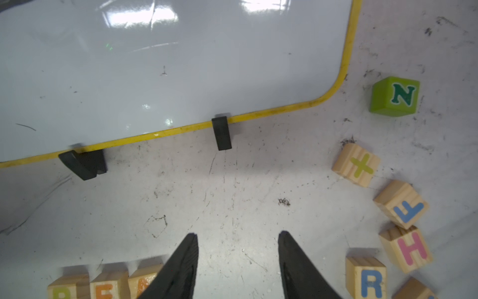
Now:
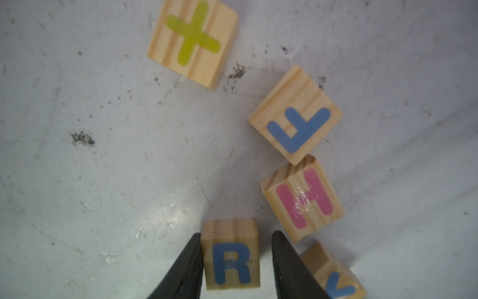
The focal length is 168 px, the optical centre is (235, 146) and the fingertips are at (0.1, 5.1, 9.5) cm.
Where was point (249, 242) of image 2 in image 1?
[382, 271]
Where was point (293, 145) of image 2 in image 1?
[406, 219]
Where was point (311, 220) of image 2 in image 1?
[415, 261]
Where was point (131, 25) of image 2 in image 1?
[320, 151]
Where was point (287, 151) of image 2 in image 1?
[403, 222]
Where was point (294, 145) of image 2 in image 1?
[406, 219]
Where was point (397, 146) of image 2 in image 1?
[453, 223]
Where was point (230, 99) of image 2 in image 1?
[364, 189]
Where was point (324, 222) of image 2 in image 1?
[422, 263]
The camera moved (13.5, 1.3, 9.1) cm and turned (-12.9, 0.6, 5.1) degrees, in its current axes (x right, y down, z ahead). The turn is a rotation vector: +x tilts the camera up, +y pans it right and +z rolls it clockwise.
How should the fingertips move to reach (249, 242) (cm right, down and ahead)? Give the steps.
In image 1: (382, 271)
Lens distortion: small
Corrected for the turn = (382, 271) rotated by (12.9, -0.6, -5.1) degrees = (370, 208)
Parallax in x = 370 - 249 = 121 px
Pixels from centre = 370 - 235 = 135 px
Depth = (focal length * move right - pixels from centre * move ahead) / parallax = (168 * 13.5 - 135 * 9.1) / 121 = (2268 - 1228.5) / 121 = 1039.5 / 121 = 8.6 cm
Right of the camera ≈ 0.7 cm
Down from the camera ≈ 4.6 cm
From the fingertips = (right, down, depth) - fingertips = (0.7, 4.6, 8.6) - (0.1, 5.1, 9.5) = (0.6, -0.5, -0.9) cm
Would closing now pinch that exact spot? yes
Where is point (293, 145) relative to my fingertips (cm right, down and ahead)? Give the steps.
In image 1: (406, 219)
Lens distortion: small
Corrected for the turn = (406, 219) rotated by (12.9, -0.6, -5.1) degrees = (397, 163)
Parallax in x = 397 - 293 = 104 px
Pixels from centre = 397 - 235 = 162 px
Depth = (focal length * move right - pixels from centre * move ahead) / parallax = (168 * 13.5 - 162 * 9.1) / 104 = (2268 - 1474.2) / 104 = 793.8 / 104 = 7.6 cm
Right of the camera = (x - centre x) * depth / focal length = (293 - 235) * 7.6 / 168 = 2.6 cm
Down from the camera = (y - centre y) * depth / focal length = (145 - 146) * 7.6 / 168 = 0.0 cm
From the fingertips = (right, down, depth) - fingertips = (2.6, 0.0, 7.6) - (0.1, 5.1, 9.5) = (2.5, -5.1, -1.9) cm
Would closing now pinch that exact spot? no
